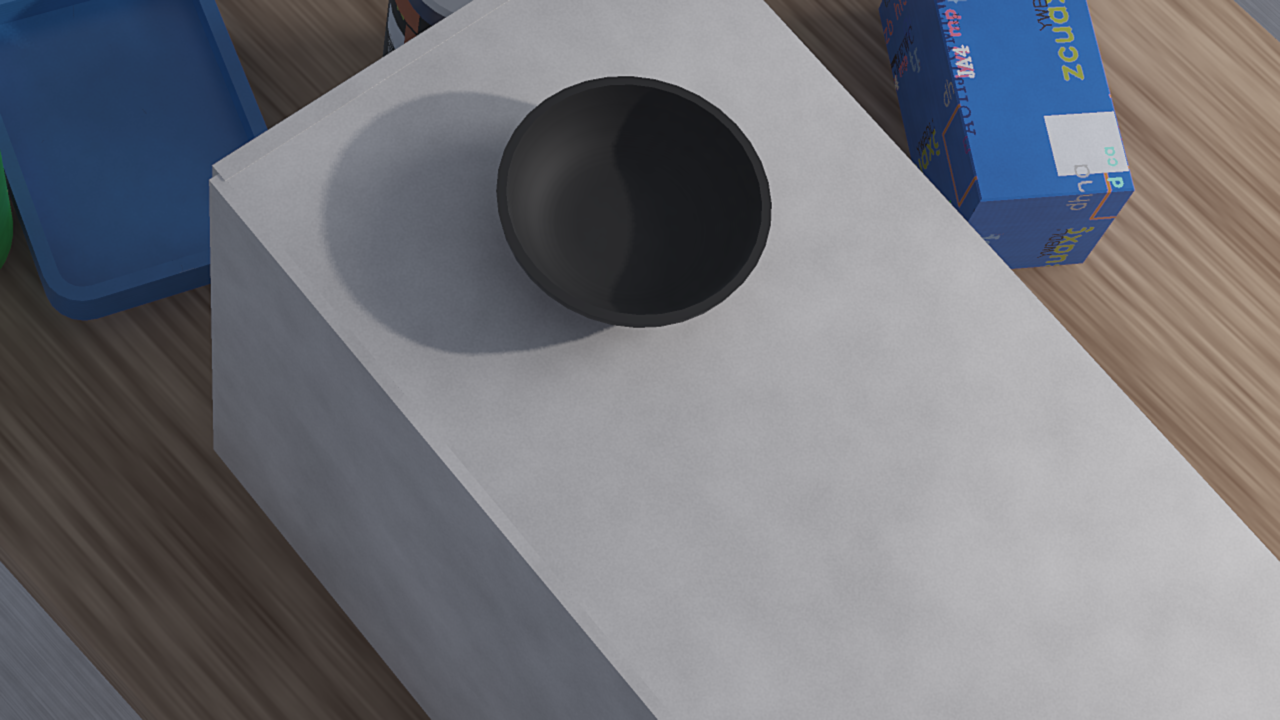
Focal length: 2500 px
Query: Estimate the distance from the camera to point [957, 78].
A: 0.982 m B: 0.150 m C: 0.524 m D: 0.280 m
Result: A
Query: How far does the camera sit from the box at [1011, 120]?
A: 0.204 m B: 0.977 m C: 0.447 m
Result: B
Query: I need to know: is point [1130, 36] over 2.2 m from the camera?
A: Yes B: No
Result: B
